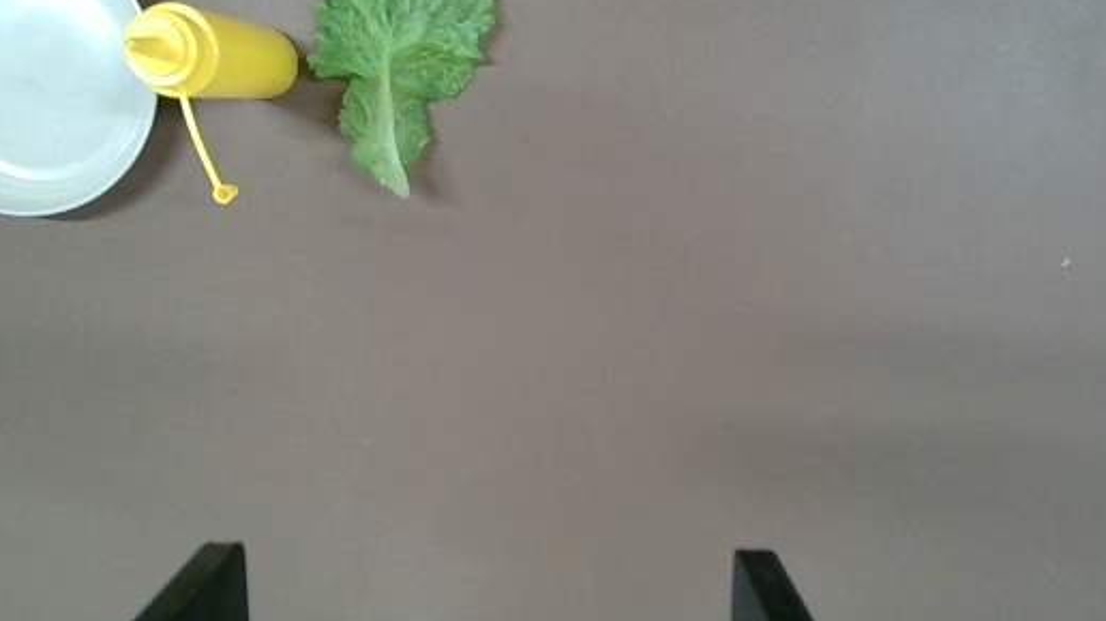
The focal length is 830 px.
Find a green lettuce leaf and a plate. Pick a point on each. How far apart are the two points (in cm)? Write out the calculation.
Green lettuce leaf: at (406, 16), depth ≈ 53.8 cm
Plate: at (1, 86), depth ≈ 56.5 cm
Difference in the image plane ≈ 28.7 cm
Depth difference = 56.5 − 53.8 = 2.7 cm
Total distance = √(difference in the image plane² + depth difference²) = √(28.7² + 2.7²) = 28.8 cm
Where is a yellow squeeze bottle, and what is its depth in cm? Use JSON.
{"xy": [196, 54], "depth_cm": 42.0}
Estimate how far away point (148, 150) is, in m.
0.577
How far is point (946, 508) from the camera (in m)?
0.609
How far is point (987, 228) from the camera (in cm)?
56.8
